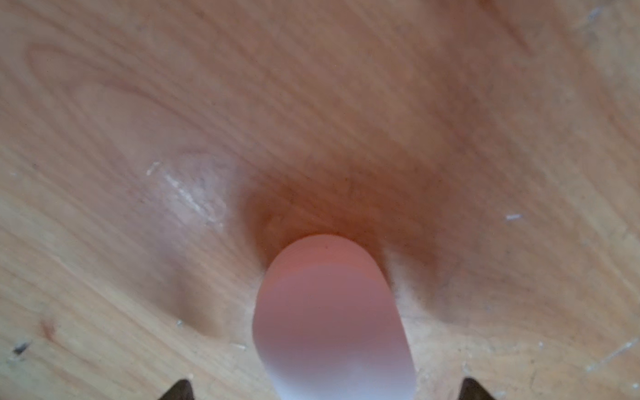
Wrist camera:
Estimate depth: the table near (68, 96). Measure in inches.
3.5 in
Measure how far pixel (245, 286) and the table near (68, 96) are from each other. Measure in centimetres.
7.2 cm
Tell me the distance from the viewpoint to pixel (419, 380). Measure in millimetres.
117 mm
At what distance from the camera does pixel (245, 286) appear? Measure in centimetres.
10.4 cm
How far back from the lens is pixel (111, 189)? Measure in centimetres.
9.5 cm
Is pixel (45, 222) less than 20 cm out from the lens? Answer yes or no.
yes
